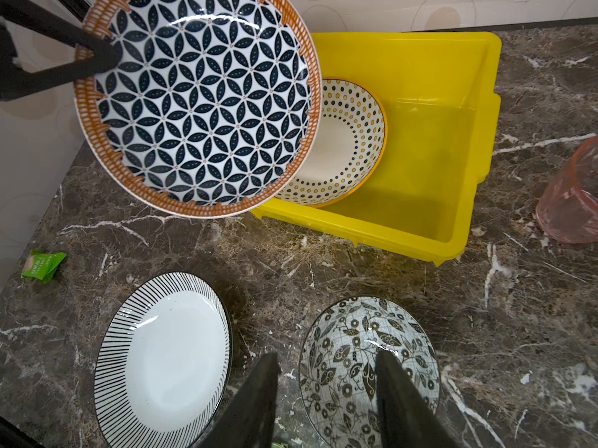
how far forward along the tool axis is the dotted plate at 348,148 relative to the finger tips
1. 307 mm
2. 1091 mm
3. 579 mm
1.
For the fingers to point straight at the yellow plastic bin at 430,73, how much horizontal and vertical travel is needed?
1. 138 mm to the left, 101 mm down
2. 138 mm to the left, 101 mm up
3. 138 mm to the right, 101 mm down
4. 138 mm to the right, 101 mm up
4.
How much does the wrist need to advance for the fingertips to be even with the yellow plastic bin?
1. 119 mm
2. 309 mm
3. 192 mm
2.
Does the dotted plate at 348,148 lie left or right of the jaws?
1. right
2. left
1.
